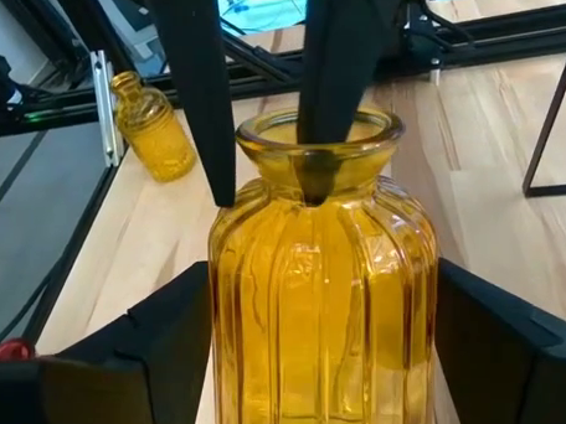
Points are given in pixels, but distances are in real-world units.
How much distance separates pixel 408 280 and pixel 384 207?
0.02m

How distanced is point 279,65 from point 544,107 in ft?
1.02

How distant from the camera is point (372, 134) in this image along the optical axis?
0.09 m

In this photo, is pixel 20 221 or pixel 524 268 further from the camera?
pixel 20 221

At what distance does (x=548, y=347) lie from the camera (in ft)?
0.20

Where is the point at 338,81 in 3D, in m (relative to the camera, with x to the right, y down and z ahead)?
(0.010, -0.024, 0.074)

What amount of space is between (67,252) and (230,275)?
43.9 centimetres

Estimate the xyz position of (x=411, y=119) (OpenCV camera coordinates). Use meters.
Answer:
(0.147, -0.106, 0.462)

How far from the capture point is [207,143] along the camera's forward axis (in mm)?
78

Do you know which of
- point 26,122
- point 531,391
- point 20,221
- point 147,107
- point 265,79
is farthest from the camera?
point 20,221

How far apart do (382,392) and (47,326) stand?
41.1cm

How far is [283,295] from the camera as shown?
0.08 metres

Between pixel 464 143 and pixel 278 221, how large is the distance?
15.51 inches

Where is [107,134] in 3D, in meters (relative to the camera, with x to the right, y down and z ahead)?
(-0.238, -0.105, 0.540)

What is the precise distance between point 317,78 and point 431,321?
60 mm

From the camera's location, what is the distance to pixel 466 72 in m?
0.49

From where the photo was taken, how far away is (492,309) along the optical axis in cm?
7.6

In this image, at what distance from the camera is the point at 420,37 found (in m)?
0.50

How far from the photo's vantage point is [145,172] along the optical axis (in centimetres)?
51.3

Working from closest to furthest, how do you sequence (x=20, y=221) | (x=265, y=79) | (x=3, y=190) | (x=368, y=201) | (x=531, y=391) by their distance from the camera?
(x=531, y=391) → (x=368, y=201) → (x=265, y=79) → (x=20, y=221) → (x=3, y=190)

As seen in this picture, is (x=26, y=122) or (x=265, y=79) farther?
(x=26, y=122)

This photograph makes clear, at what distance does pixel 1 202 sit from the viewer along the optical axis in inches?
78.46

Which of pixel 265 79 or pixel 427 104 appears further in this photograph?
pixel 265 79
